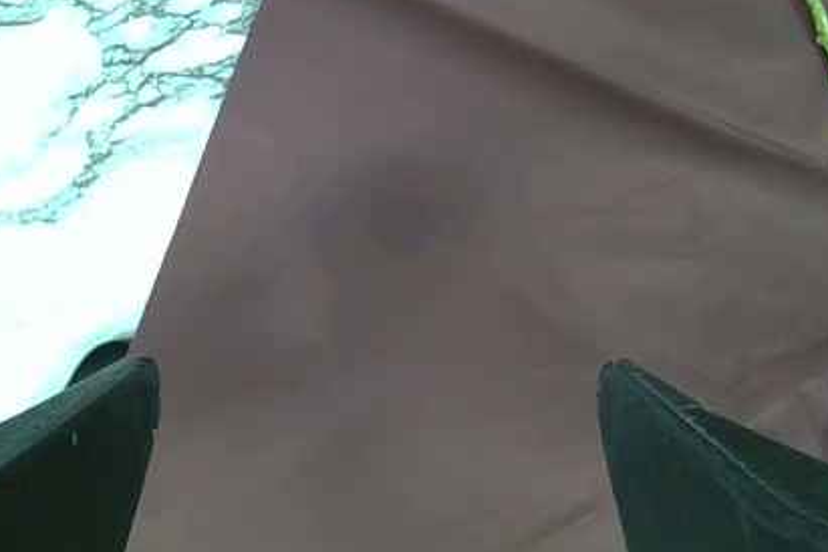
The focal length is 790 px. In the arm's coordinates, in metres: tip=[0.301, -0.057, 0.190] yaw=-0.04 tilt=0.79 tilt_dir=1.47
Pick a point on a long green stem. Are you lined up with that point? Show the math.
Long green stem: pixel (826, 35)
Going straight down, the gripper lands at: (364, 287)
Error right in the image: about 0.188 m
Error up in the image: about 0.102 m
Image right, in the arm's axes = (cos(yaw), sin(yaw)) = (cos(-0.04), sin(-0.04)) = (0.999, -0.040)
Image up, in the arm's axes = (-sin(yaw), cos(yaw)) = (0.040, 0.999)
Move = error right * image right + error up * image up = 0.188 * (0.999, -0.040) + 0.102 * (0.040, 0.999) = (0.192, 0.094) m
New position = tip + move = (0.301, -0.057) + (0.192, 0.094) = (0.493, 0.037) m
Length of the move = sqrt(0.192^2 + 0.094^2) = 0.214 m
Lined up (within 0.02 m)? 0.214 >= 0.02, so no
